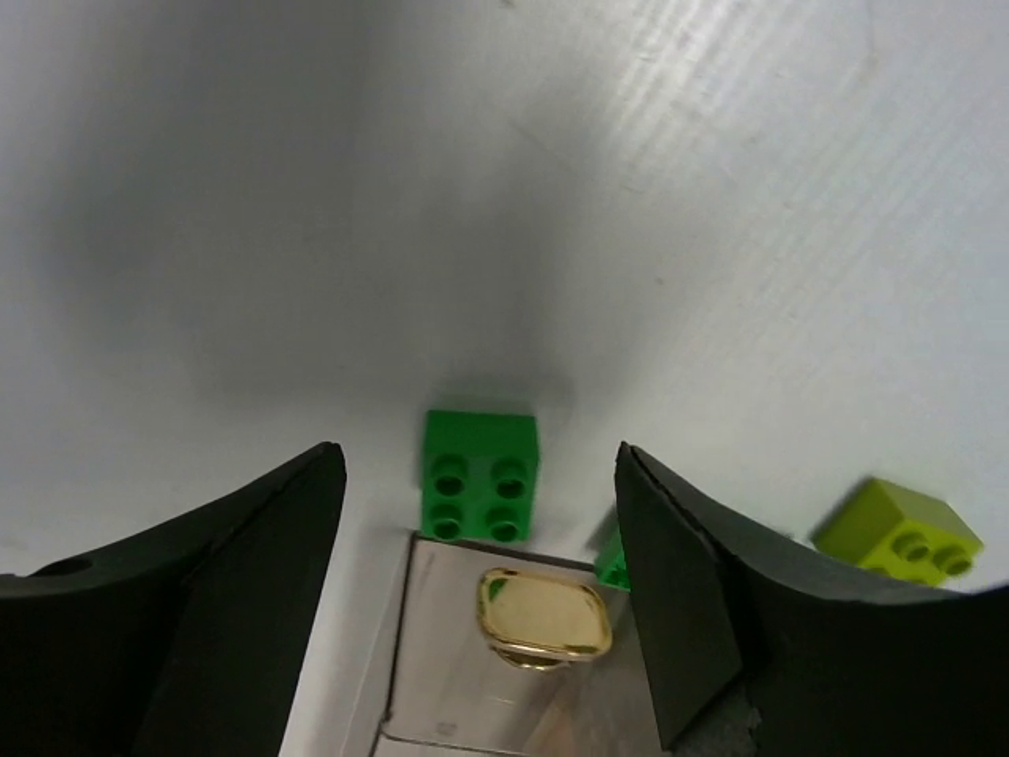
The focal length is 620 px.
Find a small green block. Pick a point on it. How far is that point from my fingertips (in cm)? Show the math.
Where the fingertips would meet: pixel (478, 456), depth ≈ 14.9 cm
Small green block: pixel (481, 456), depth ≈ 16.0 cm
Ahead = object depth − fingertip depth = 16.0 − 14.9 = 1.1 cm
Right of the fingertips ≈ 0.0 cm
Down from the fingertips ≈ 0.1 cm
Distance = √(ahead² + right² + down²) = √(1.1² + 0.0² + 0.1²) = 1.1 cm
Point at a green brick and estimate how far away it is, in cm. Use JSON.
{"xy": [610, 566], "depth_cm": 19.1}
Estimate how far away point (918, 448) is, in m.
0.187
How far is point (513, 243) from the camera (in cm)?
15.0
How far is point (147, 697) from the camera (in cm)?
6.8
